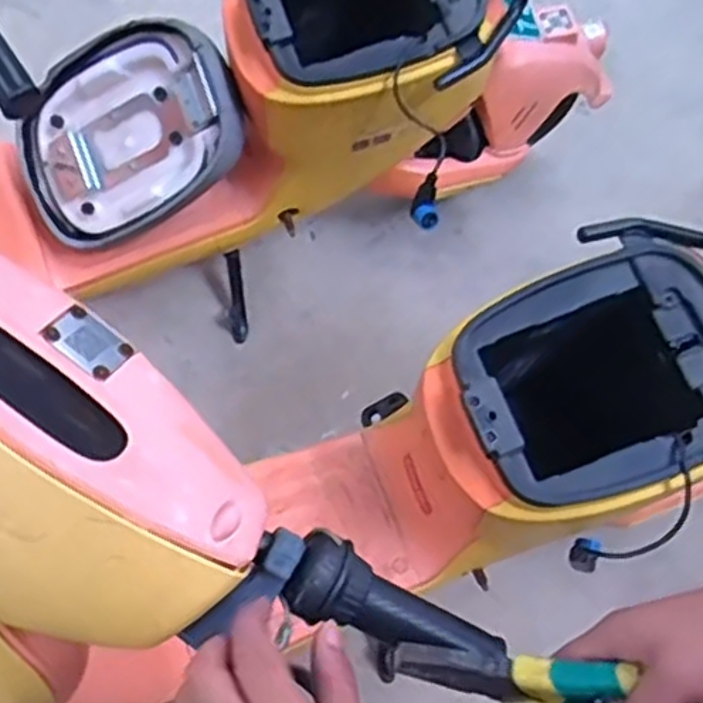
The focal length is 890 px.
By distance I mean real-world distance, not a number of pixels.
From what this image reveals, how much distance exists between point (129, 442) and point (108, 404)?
2.8cm

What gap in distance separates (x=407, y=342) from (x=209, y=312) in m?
0.375

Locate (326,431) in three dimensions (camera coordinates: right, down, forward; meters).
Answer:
(-0.047, 0.151, 1.620)

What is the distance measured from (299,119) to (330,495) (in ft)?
1.709

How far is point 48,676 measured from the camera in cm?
58.9

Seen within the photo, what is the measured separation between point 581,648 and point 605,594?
102.2 cm

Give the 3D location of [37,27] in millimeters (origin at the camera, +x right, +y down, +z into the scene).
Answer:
(-672, -680, 1950)

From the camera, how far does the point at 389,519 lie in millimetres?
1239

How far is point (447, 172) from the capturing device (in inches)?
61.57

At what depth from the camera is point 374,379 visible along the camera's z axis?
1.656 meters

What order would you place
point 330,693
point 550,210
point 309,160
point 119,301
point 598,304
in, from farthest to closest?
point 550,210, point 119,301, point 309,160, point 598,304, point 330,693

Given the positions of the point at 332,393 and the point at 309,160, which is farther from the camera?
the point at 332,393

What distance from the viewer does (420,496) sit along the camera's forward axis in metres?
1.201

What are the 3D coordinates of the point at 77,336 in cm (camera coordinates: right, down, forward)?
(-16.2, -0.7, 52.0)

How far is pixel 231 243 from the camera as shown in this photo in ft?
4.989

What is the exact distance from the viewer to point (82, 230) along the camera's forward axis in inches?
54.37

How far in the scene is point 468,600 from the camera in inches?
55.87

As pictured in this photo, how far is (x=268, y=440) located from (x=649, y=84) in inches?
39.86

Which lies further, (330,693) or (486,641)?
(486,641)

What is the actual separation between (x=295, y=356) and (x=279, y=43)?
623mm

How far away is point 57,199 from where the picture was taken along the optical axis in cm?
137.5

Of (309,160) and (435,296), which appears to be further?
(435,296)

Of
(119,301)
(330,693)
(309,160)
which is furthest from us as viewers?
(119,301)
